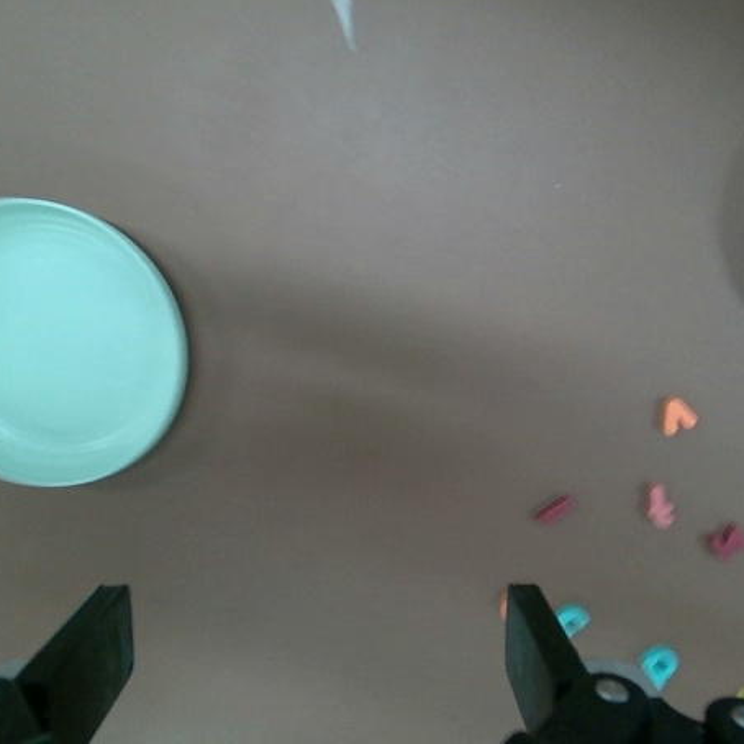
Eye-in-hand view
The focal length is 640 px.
the plate located at (36, 349) along-axis distance ahead of gripper	28.3 cm.
the plate located at (36, 349) vertical alignment error from the gripper's centerline, hand camera	4.3 cm up.
sideways move to the plate located at (36, 349)	21.7 cm left.
